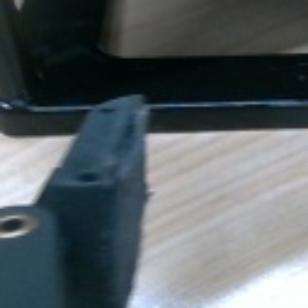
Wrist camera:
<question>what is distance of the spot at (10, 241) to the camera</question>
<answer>Roughly 6.9 cm</answer>
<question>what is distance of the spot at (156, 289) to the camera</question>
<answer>Roughly 15.6 cm</answer>
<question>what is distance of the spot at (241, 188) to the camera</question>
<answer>Roughly 17.5 cm</answer>
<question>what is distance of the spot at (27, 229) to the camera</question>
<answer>Roughly 7.1 cm</answer>
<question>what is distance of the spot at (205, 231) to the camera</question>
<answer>Roughly 16.6 cm</answer>
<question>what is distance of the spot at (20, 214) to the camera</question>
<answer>Roughly 7.4 cm</answer>
